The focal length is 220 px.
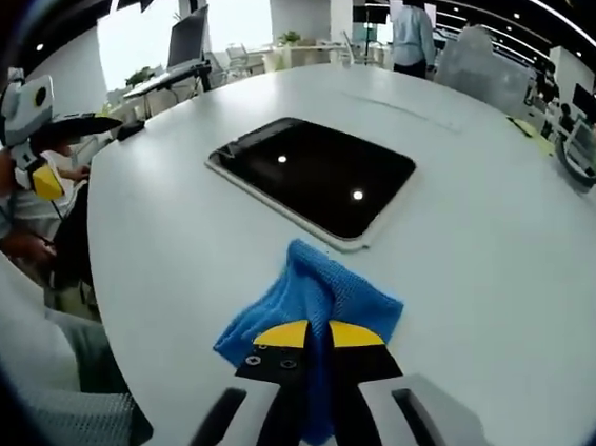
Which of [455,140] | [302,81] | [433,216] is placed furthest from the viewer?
[302,81]

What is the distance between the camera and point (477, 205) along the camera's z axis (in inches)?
7.49

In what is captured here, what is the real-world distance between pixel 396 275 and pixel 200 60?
0.862 meters

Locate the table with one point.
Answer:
(505, 249)

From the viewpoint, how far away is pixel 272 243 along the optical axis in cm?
17.9

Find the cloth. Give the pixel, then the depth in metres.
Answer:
(321, 300), 0.118 metres

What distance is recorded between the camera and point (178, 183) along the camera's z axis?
25.3cm

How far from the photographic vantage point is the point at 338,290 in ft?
0.386

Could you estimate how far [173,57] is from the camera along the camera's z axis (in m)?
0.656

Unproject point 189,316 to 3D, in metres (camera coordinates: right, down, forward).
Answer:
(-0.080, 0.068, 0.139)

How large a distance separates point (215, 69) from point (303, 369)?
3172 millimetres

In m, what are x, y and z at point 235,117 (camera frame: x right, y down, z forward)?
(-0.125, -0.208, 0.391)

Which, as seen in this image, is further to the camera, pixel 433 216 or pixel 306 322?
pixel 433 216

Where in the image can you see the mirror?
(311,176)

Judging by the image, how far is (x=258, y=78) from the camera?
0.697m

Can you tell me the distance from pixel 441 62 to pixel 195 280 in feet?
4.007

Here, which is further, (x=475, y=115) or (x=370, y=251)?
(x=475, y=115)

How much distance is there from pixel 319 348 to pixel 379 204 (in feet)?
0.455

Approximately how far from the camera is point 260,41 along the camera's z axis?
3.747m

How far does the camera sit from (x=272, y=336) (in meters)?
0.093
